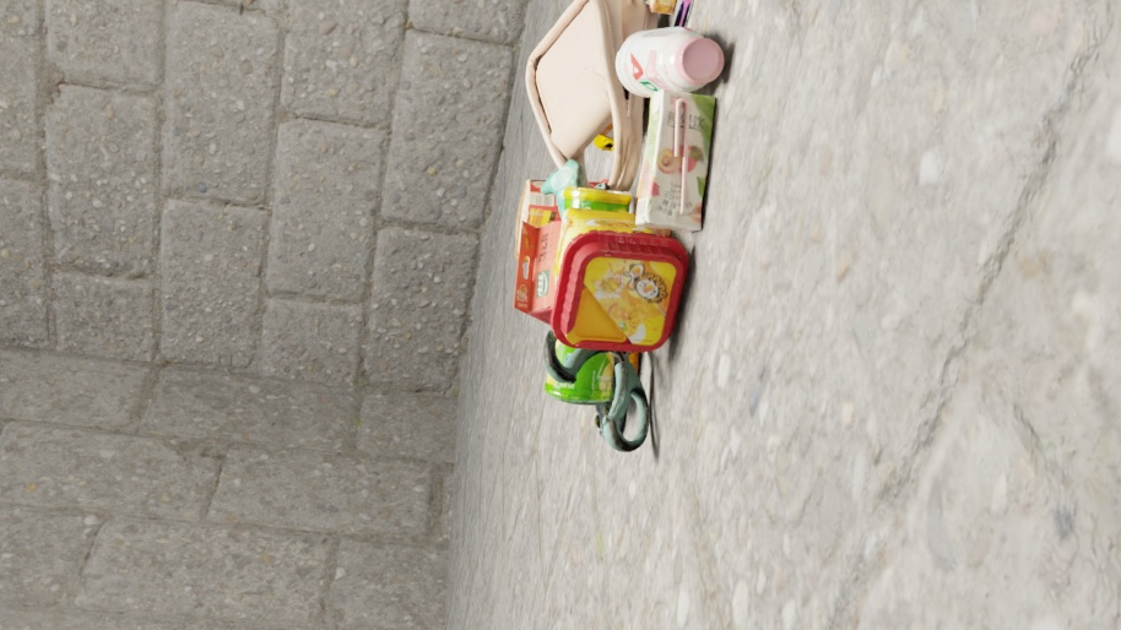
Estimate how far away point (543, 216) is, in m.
1.434
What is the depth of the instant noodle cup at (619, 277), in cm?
104.1
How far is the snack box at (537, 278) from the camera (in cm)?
132.3
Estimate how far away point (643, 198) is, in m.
1.104
